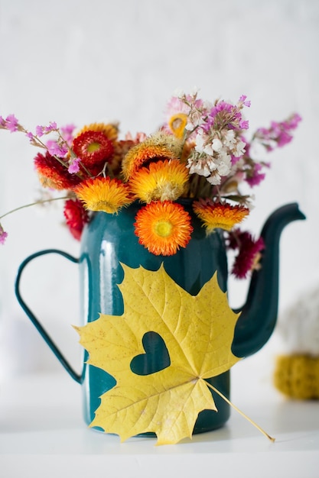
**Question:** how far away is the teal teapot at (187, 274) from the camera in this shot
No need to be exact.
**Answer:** about 62 centimeters

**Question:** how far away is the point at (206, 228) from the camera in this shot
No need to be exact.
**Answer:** about 63 centimeters

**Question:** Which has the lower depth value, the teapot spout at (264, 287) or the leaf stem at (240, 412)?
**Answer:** the leaf stem

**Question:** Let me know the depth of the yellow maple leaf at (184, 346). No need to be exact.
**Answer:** about 60 centimeters

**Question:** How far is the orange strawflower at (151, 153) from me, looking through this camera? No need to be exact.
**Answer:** about 59 centimeters

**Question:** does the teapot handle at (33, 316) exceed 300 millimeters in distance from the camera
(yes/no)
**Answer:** yes

